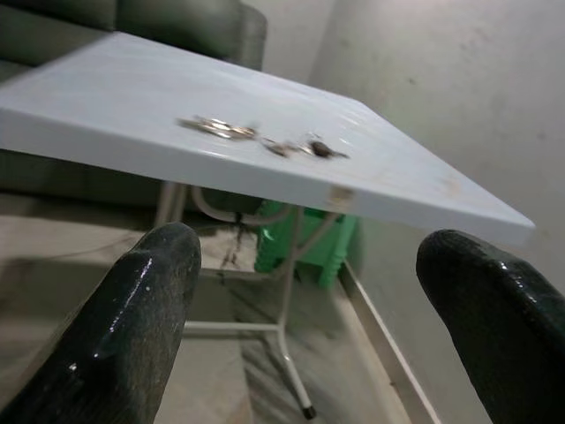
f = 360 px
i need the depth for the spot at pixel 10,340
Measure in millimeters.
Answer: 870 millimeters
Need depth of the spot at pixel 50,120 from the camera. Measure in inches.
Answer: 13.6 inches
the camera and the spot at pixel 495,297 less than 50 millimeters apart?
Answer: no
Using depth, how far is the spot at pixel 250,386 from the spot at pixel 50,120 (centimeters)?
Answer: 84.9 centimeters
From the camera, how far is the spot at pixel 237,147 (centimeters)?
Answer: 44.5 centimeters
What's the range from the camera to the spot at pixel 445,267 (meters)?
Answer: 0.090 meters
